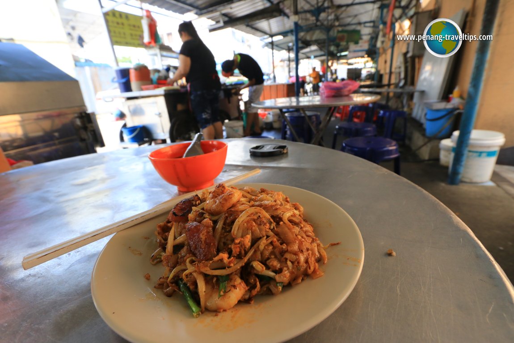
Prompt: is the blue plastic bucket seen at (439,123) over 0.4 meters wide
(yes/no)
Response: No

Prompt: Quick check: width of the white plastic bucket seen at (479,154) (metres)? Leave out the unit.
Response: 0.32

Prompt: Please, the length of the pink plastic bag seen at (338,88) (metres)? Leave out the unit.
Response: 0.33

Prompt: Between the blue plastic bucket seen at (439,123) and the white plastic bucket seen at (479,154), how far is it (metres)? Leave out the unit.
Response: 0.73

